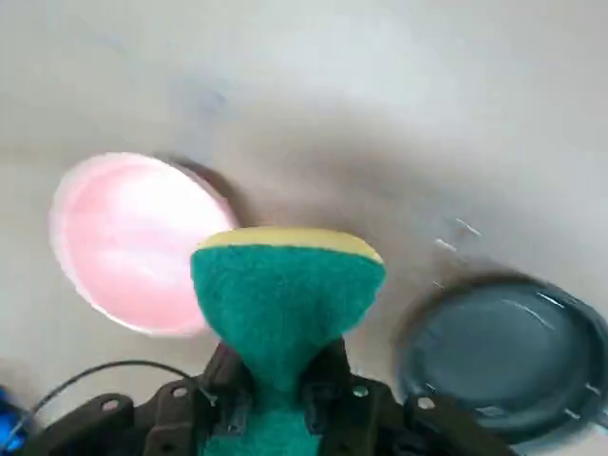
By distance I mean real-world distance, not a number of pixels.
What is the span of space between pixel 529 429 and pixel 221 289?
0.323 m

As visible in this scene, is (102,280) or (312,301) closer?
(312,301)

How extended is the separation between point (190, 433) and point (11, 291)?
378 millimetres

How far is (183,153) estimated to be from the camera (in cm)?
28.8

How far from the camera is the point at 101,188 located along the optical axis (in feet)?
0.886

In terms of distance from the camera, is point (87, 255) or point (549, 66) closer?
point (549, 66)

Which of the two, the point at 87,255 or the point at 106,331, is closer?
the point at 87,255

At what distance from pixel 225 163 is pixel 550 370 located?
0.315 meters

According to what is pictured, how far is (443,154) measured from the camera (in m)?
0.263

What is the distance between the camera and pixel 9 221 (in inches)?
13.00

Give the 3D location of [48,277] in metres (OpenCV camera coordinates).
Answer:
(-0.244, 0.043, 0.344)

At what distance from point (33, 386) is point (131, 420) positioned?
0.405 metres

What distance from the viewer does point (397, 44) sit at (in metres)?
0.244

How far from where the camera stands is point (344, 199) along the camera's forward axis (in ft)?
0.930

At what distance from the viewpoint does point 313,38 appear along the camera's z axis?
24.9cm

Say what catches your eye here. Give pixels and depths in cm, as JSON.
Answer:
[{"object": "black pan", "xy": [508, 356], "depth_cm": 30.5}, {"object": "pink bowl", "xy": [133, 241], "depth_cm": 29.7}]

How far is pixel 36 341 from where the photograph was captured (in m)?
0.372

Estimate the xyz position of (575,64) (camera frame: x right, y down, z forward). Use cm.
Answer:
(17.2, -10.8, 23.4)
